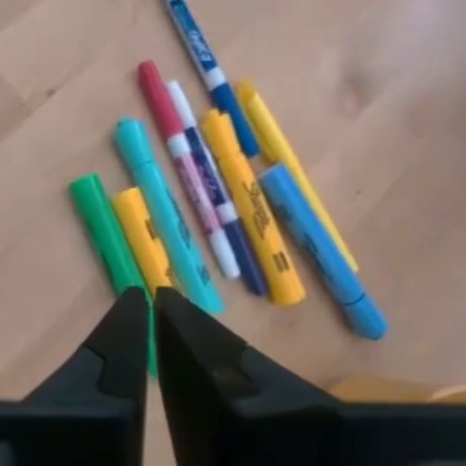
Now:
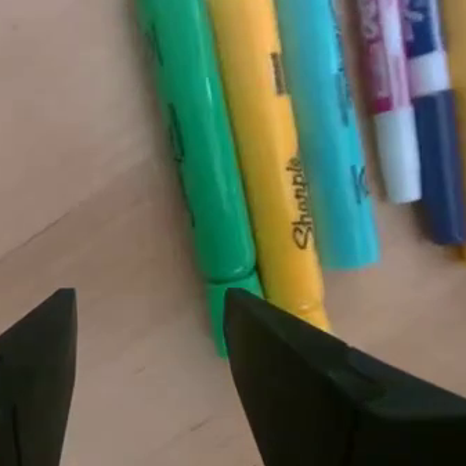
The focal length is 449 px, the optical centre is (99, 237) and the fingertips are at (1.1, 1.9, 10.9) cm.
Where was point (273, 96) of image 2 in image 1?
[149, 239]
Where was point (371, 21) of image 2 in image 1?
[193, 193]
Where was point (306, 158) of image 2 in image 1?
[174, 267]
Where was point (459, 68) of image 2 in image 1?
[239, 208]
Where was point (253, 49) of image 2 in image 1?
[136, 219]
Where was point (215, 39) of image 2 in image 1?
[117, 218]
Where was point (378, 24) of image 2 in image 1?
[196, 194]
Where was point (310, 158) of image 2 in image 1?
[176, 266]
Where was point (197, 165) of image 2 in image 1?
[119, 279]
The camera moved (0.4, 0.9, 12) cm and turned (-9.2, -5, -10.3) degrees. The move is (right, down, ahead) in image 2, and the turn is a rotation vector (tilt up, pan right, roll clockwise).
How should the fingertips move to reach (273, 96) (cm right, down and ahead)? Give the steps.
Match in image 1: (149, 239)
Lens distortion: small
Corrected for the turn = (149, 239) rotated by (9.2, 5, 10.3) degrees = (195, 179)
Shift in y = 179 - 96 = 83 px
Pixels from centre = 179 - 237 = -58 px
Depth = (focal length * move down - pixels from centre * move ahead) / shift = (449 * 0.9 - (-58) * 12) / 83 = (404.1 - (-696)) / 83 = 1100.1 / 83 = 13.3 cm
Right of the camera = (x - centre x) * depth / focal length = (273 - 99) * 13.3 / 449 = 5.2 cm
Down from the camera = (y - centre y) * depth / focal length = (96 - 237) * 13.3 / 449 = -4.2 cm
From the fingertips = (right, down, depth) - fingertips = (5.2, -4.2, 13.3) - (1.1, 1.9, 10.9) = (4.1, -6.1, 2.4) cm
Would closing now pinch that exact spot? no
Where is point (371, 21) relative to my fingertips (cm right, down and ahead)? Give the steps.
Match in image 1: (193, 193)
Lens distortion: small
Corrected for the turn = (193, 193) rotated by (9.2, 5, 10.3) degrees = (251, 139)
Shift in x = 251 - 371 = -120 px
Pixels from centre = 251 - 99 = 152 px
Depth = (focal length * move right - pixels from centre * move ahead) / shift = (449 * 0.4 - 152 * 12) / (-120) = (179.6 - 1824) / (-120) = -1644.4 / (-120) = 13.7 cm
Right of the camera = (x - centre x) * depth / focal length = (371 - 99) * 13.7 / 449 = 8.3 cm
Down from the camera = (y - centre y) * depth / focal length = (21 - 237) * 13.7 / 449 = -6.6 cm
From the fingertips = (right, down, depth) - fingertips = (8.3, -6.6, 13.7) - (1.1, 1.9, 10.9) = (7.2, -8.5, 2.8) cm
Would closing now pinch that exact spot? no
